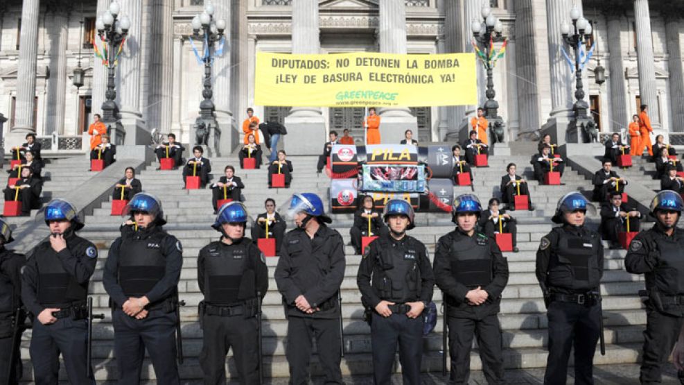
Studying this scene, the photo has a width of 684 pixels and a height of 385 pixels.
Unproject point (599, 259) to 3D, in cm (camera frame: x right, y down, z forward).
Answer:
(258, 67, 497)

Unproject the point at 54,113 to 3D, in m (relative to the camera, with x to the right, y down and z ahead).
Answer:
(-17.13, -4.70, 29.58)

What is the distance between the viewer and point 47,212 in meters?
4.52

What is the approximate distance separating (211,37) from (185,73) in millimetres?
8080

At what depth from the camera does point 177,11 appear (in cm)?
2586

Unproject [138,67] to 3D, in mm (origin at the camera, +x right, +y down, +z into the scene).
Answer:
(-8120, -4972, 19797)

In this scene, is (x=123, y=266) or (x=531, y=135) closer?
(x=123, y=266)

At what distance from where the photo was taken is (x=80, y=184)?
1411cm

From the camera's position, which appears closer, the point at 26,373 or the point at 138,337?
the point at 138,337

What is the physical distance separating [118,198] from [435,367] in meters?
9.16

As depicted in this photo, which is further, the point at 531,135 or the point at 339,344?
the point at 531,135

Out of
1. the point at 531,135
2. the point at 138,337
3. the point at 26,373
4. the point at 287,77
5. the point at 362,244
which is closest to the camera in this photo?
the point at 138,337

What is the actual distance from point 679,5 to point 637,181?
23.5 metres

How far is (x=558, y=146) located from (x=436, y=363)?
14.1 metres

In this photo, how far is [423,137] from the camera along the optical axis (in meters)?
26.4

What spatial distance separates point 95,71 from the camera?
21.2m

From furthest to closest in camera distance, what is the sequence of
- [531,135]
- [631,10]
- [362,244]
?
1. [631,10]
2. [531,135]
3. [362,244]

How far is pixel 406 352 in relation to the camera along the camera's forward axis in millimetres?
4574

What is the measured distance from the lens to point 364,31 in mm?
26156

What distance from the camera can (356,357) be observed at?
5902mm

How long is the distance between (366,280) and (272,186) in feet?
31.0

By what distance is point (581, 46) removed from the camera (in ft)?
59.3

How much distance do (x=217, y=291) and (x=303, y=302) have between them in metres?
0.77
